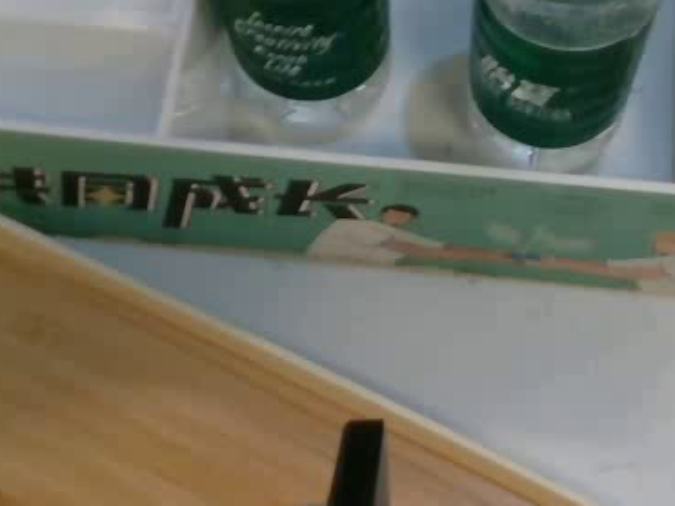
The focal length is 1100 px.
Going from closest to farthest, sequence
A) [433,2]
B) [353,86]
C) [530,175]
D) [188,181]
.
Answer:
[530,175]
[188,181]
[353,86]
[433,2]

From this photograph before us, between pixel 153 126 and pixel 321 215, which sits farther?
pixel 153 126

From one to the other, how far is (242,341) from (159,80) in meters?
0.10

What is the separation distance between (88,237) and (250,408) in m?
0.10

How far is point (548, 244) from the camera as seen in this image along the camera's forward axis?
388mm

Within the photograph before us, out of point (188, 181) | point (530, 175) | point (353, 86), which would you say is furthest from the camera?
point (353, 86)

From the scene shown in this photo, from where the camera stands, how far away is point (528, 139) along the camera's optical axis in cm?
39.8

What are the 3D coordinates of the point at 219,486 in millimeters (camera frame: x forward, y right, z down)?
(393, -41, 83)

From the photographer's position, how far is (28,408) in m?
0.41

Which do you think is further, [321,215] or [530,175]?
[321,215]

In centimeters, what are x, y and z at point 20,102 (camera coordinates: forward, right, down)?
(43.5, -12.0, -5.8)

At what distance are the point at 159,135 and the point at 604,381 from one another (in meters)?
0.18

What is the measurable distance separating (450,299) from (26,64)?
0.18 meters

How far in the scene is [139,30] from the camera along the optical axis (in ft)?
1.24

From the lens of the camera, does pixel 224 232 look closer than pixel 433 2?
Yes

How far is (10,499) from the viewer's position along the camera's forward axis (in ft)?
1.30

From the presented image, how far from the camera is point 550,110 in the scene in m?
0.38

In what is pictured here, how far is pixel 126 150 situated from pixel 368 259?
0.10 meters

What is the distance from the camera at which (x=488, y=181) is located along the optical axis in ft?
1.15

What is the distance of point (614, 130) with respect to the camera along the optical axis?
41.7 centimetres

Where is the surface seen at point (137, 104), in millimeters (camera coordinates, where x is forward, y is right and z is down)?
(422, -75, -56)

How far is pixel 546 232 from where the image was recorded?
379 mm

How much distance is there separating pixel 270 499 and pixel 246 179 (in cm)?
11.3
